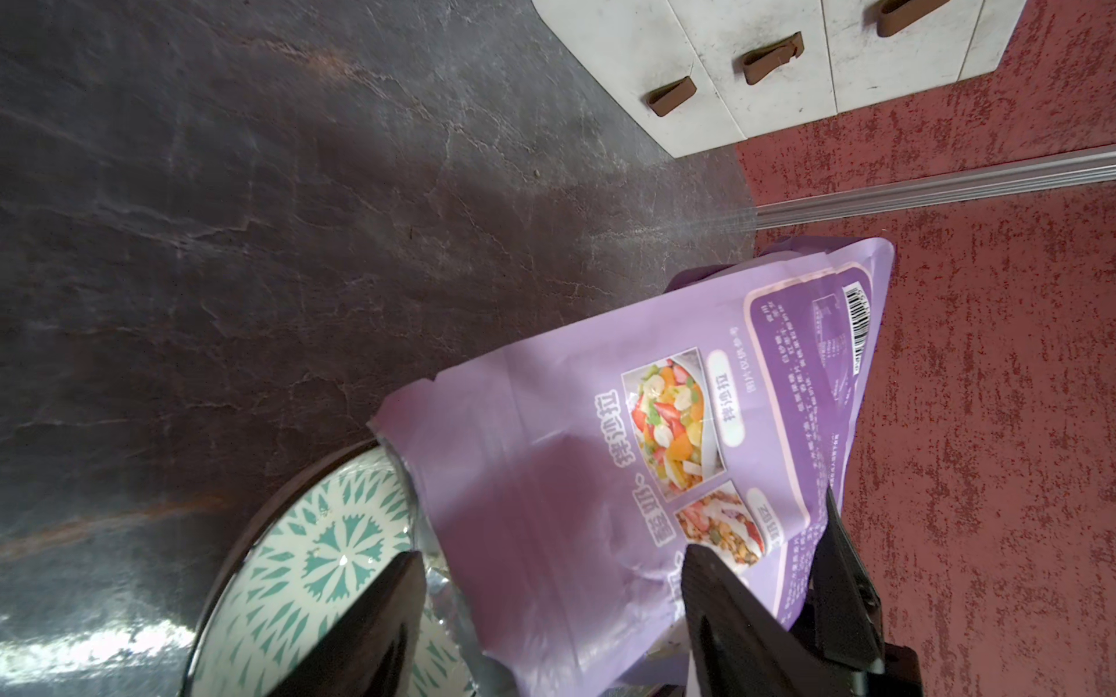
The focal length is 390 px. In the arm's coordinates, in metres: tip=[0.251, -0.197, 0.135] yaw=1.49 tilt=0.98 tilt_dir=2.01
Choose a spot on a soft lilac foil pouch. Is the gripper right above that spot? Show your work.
Soft lilac foil pouch: at (536, 460)
Where the gripper would land: (528, 555)
Offset right in the picture ≈ 0.009 m
Offset up in the picture ≈ 0.020 m
Picture right, in the arm's axes = (cos(yaw), sin(yaw)) = (cos(1.49), sin(1.49)) = (0.081, 0.997)
Picture up, in the arm's axes = (-sin(yaw), cos(yaw)) = (-0.997, 0.081)
Move = offset right * picture right + offset up * picture up = 0.009 * (0.081, 0.997) + 0.020 * (-0.997, 0.081) = (-0.019, 0.011) m
New position = tip + move = (0.251, -0.197) + (-0.019, 0.011) = (0.232, -0.186) m
Length of the move = sqrt((-0.019)^2 + 0.011^2) = 0.022 m
Lined up (within 0.02 m)? 0.022 >= 0.02, so no
